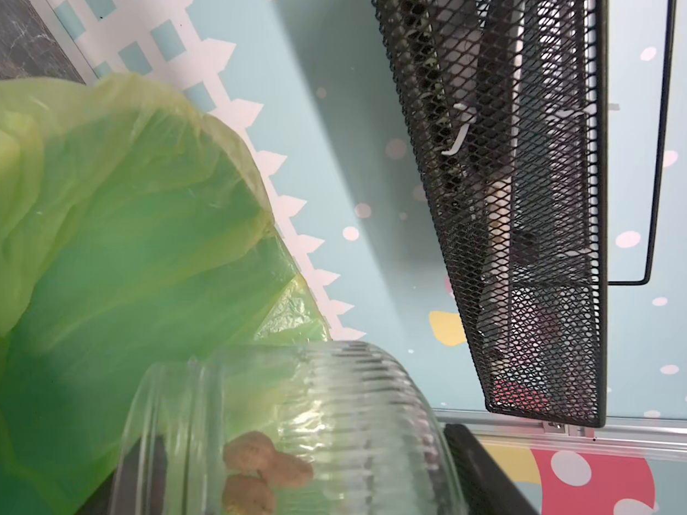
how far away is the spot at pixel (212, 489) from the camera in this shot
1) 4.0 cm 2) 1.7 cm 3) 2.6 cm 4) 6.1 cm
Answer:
4)
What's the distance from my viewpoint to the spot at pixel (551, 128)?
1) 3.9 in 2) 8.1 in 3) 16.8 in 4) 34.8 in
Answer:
2)
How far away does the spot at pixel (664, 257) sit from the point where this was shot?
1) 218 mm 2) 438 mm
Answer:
2)
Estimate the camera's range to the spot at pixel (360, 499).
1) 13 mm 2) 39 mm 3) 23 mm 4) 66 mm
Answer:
4)
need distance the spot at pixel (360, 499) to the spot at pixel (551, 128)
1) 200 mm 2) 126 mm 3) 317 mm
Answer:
1)
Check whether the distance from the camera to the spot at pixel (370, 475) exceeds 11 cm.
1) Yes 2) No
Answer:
2)
